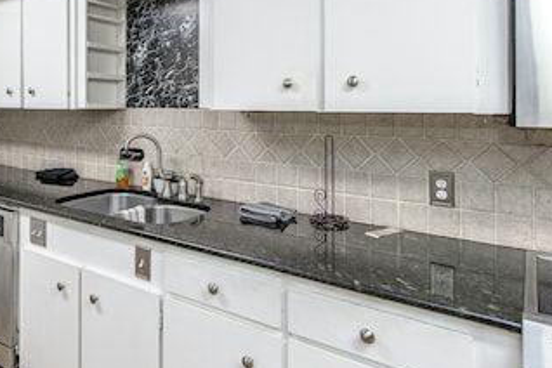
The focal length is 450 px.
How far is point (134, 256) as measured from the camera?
69.6 inches

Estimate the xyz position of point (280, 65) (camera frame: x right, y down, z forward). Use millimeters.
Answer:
(6, -473, 1756)

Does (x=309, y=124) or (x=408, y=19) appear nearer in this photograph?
(x=408, y=19)

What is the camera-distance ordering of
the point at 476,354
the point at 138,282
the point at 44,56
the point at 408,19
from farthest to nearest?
1. the point at 44,56
2. the point at 138,282
3. the point at 408,19
4. the point at 476,354

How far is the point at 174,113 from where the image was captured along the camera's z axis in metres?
2.44

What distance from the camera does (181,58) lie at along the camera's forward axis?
94.3 inches

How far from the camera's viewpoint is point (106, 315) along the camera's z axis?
1.86 m

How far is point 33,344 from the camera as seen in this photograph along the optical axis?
2146mm

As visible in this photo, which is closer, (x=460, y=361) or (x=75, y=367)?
(x=460, y=361)

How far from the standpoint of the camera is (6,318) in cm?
222

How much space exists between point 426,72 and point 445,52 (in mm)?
78

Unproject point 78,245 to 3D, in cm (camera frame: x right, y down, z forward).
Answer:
(-88, 27, 192)

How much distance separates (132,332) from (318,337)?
0.78 metres

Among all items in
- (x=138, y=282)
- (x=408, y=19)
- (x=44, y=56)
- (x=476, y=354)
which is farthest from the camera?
(x=44, y=56)

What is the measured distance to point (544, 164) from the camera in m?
1.70

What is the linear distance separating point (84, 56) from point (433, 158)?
1831 mm

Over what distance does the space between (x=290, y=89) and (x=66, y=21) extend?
147 cm

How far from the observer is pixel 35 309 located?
2.11 meters

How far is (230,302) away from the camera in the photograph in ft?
5.18

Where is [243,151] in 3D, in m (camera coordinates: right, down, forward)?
(-0.18, -0.17, 2.24)

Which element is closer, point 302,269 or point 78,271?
point 302,269

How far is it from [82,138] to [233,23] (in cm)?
154

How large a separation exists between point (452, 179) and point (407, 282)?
1.92ft
